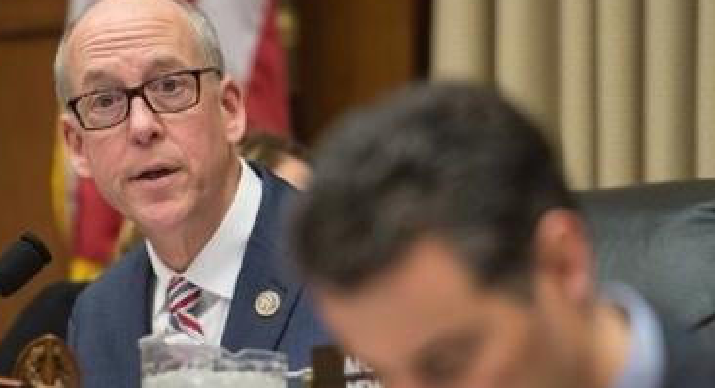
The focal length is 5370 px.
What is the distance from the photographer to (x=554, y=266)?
4.78 m

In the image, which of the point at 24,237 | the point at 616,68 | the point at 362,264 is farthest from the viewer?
the point at 616,68

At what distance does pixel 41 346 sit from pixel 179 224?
1.65 meters

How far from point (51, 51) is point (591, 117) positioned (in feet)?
5.51

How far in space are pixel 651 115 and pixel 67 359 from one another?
3.61 metres

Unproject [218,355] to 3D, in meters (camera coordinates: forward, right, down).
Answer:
(8.04, -0.21, 0.24)

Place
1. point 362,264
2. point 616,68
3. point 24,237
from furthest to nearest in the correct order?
point 616,68 → point 24,237 → point 362,264

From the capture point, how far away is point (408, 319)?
4.58 meters

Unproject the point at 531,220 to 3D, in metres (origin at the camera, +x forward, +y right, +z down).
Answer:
(4.72, 0.15, 0.02)

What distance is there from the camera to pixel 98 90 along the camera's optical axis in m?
9.58

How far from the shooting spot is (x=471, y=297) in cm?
460

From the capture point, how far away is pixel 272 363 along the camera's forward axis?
7974 millimetres

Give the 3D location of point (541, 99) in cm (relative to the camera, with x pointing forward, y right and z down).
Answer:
(1153, 39, -20)

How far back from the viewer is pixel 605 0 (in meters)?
11.4

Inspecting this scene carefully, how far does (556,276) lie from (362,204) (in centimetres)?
26

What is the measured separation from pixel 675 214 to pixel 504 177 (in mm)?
4369

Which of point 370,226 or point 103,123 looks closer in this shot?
point 370,226

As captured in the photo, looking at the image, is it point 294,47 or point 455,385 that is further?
point 294,47

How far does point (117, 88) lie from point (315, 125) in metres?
2.72

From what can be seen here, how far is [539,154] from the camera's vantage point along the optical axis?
4.80 metres

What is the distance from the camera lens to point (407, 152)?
464 cm

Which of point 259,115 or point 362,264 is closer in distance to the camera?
point 362,264

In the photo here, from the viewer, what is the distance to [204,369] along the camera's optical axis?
797 cm
